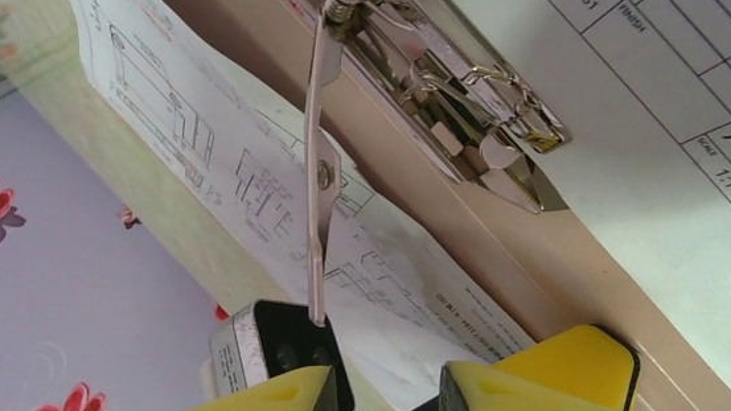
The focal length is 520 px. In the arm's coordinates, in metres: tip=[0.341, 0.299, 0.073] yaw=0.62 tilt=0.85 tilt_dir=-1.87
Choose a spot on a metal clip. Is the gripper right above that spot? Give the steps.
Metal clip: at (415, 53)
Spot straight below the gripper: (547, 200)
Offset right in the picture ≈ -0.038 m
Offset up in the picture ≈ 0.022 m
Picture right, in the arm's axes = (cos(yaw), sin(yaw)) = (cos(0.62), sin(0.62)) = (0.814, 0.581)
Picture up, in the arm's axes = (-sin(yaw), cos(yaw)) = (-0.581, 0.814)
Move = offset right · picture right + offset up · picture up = -0.038 · (0.814, 0.581) + 0.022 · (-0.581, 0.814) = (-0.044, -0.004) m
New position = tip + move = (0.341, 0.299) + (-0.044, -0.004) = (0.297, 0.295) m
Length of the move = √((-0.044)² + (-0.004)²) = 0.044 m
Lined up (within 0.02 m)? 0.044 ≥ 0.02, so no
